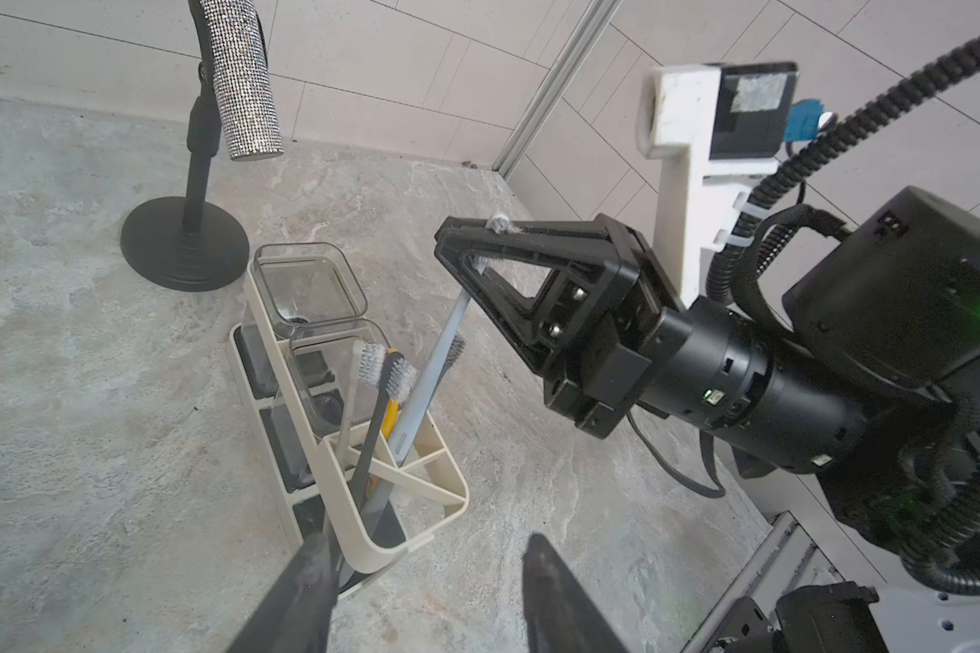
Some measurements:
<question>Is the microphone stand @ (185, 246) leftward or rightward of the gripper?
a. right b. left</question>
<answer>b.</answer>
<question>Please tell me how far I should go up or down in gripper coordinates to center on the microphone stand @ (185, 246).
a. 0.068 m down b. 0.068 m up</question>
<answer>a.</answer>
